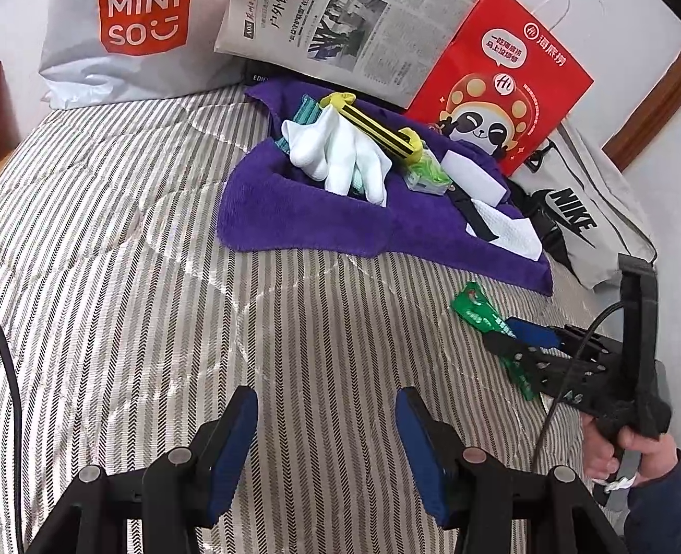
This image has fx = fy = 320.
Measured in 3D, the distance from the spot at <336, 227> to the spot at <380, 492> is eighteen centimetres.
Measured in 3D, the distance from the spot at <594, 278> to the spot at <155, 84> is seventy-one centimetres.
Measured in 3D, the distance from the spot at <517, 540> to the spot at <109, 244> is thirty-eight centimetres.
